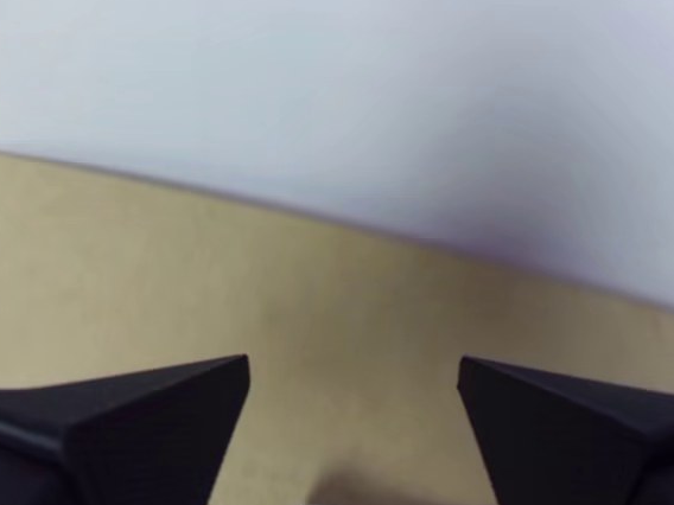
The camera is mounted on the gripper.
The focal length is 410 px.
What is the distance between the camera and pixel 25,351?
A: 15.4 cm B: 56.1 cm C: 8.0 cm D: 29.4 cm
A

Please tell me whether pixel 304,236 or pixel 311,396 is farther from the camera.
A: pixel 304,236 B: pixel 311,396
A

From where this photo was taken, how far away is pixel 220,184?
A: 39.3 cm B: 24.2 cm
B

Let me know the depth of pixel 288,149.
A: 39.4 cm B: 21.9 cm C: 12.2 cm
B

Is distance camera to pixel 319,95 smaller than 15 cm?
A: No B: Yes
A

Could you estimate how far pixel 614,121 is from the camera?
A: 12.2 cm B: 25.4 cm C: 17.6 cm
C

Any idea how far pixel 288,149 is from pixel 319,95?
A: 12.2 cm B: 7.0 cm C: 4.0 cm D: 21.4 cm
C

